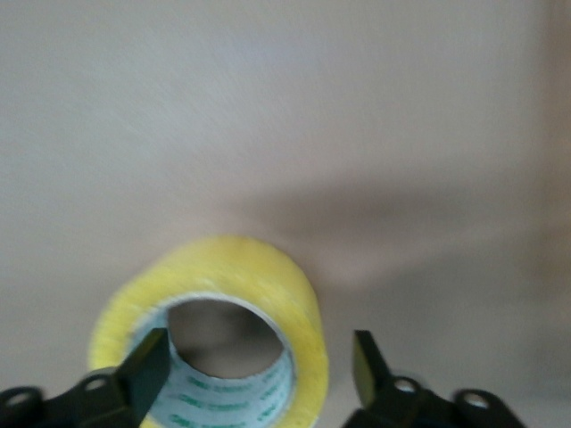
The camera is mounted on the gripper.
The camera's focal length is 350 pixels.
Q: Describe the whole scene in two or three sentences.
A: A yellow roll of tape with a pale, green-printed inner core rests on a plain greyish surface. Two black gripper fingers reach in from the bottom of the view, one in front of the roll and one to its right. The image is somewhat blurry, with soft shadows on the surface and a brownish strip along the right edge.
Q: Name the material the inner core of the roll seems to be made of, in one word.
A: Cardboard
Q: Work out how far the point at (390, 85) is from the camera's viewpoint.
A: I'd estimate 18.8 cm.
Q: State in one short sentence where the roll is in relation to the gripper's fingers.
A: The roll is between the gripper's two black fingers.
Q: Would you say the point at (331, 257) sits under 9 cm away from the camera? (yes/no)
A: No
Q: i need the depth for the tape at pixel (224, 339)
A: Depth: 21.0 cm.
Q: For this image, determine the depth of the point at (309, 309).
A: I'd say 16.6 cm.
